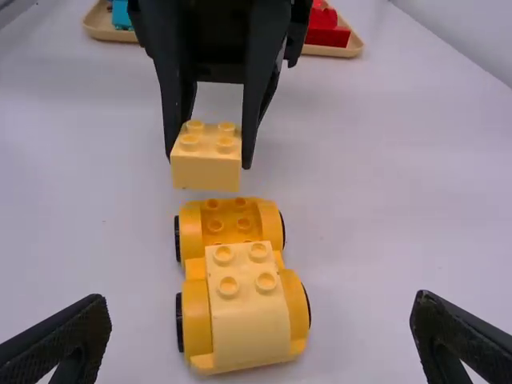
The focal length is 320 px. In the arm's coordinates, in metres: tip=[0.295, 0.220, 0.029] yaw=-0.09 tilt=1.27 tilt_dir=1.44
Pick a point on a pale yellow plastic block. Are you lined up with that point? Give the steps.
Pale yellow plastic block: at (249, 319)
Going straight down, the gripper lands at: (246, 358)
Gap right in the picture ~ 0.000 m
Gap up in the picture ~ 0.012 m
Picture right, in the arm's axes = (cos(yaw), sin(yaw)) = (cos(-0.09), sin(-0.09)) = (0.996, -0.090)
Picture up, in the arm's axes = (-sin(yaw), cos(yaw)) = (0.090, 0.996)
Move = gap right * picture right + gap up * picture up = 0.000 * (0.996, -0.090) + 0.012 * (0.090, 0.996) = (0.001, 0.012) m
New position = tip + move = (0.295, 0.220) + (0.001, 0.012) = (0.296, 0.232) m
Distance to move = sqrt(0.001**2 + 0.012**2) = 0.012 m
Lined up (within 0.02 m)? 0.012 < 0.02, so yes
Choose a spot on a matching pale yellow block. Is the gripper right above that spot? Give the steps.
Matching pale yellow block: at (206, 166)
Going straight down, the gripper lands at: (246, 358)
Gap right in the picture ~ -0.024 m
Gap up in the picture ~ 0.067 m
Picture right, in the arm's axes = (cos(yaw), sin(yaw)) = (cos(-0.09), sin(-0.09)) = (0.996, -0.090)
Picture up, in the arm's axes = (-sin(yaw), cos(yaw)) = (0.090, 0.996)
Move = gap right * picture right + gap up * picture up = -0.024 * (0.996, -0.090) + 0.067 * (0.090, 0.996) = (-0.018, 0.069) m
New position = tip + move = (0.295, 0.220) + (-0.018, 0.069) = (0.277, 0.289) m
Distance to move = sqrt((-0.018)**2 + 0.069**2) = 0.071 m
Lined up (within 0.02 m)? 0.071 >= 0.02, so no
